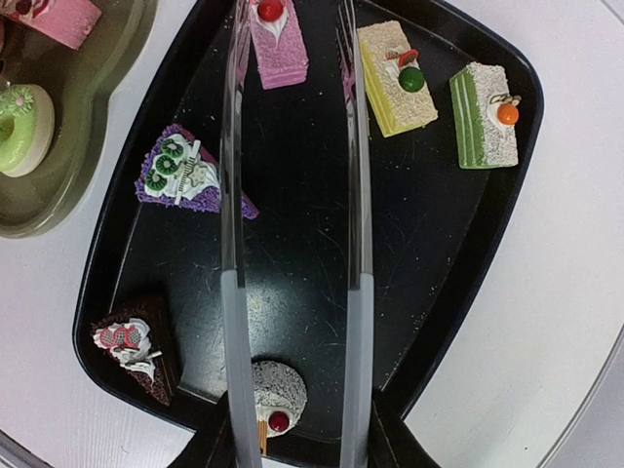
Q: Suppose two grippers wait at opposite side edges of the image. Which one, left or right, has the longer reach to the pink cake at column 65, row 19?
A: Right
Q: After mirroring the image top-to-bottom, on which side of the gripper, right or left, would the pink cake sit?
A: Left
